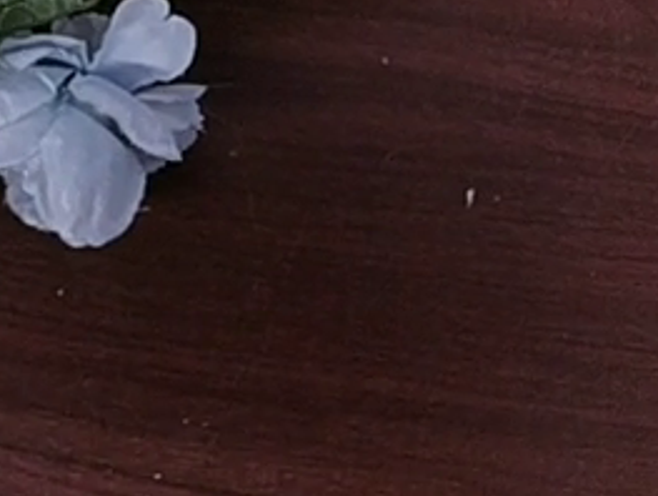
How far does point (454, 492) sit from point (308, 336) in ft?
0.200

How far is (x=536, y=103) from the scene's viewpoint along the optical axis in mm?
264

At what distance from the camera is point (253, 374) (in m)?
0.231

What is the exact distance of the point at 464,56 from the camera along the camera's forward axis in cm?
26.4

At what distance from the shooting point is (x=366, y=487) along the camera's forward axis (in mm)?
230

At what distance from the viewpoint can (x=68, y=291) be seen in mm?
227

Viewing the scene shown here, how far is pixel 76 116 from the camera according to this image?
0.199 meters

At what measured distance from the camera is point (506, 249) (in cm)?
25.2

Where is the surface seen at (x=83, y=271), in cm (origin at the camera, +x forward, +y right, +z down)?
(22.8, -6.8, 0.7)

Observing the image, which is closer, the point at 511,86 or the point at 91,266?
the point at 91,266

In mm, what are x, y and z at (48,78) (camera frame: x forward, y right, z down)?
(194, -68, -40)

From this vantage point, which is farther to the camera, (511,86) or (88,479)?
(511,86)

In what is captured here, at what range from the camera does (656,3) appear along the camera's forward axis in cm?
28.3

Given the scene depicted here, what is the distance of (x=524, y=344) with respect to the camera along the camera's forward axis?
0.247m

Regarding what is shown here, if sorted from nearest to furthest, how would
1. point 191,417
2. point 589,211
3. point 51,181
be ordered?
point 51,181 < point 191,417 < point 589,211

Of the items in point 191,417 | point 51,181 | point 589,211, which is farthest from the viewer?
point 589,211

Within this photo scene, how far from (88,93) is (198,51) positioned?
0.189 ft

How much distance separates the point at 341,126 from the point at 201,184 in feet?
0.149

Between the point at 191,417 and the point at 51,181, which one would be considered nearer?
the point at 51,181

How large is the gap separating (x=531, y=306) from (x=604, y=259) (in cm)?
3.0

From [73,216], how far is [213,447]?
74 millimetres

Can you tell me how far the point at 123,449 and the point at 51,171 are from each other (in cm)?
7.8

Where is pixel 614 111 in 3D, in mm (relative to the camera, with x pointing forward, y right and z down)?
(269, 95, -43)
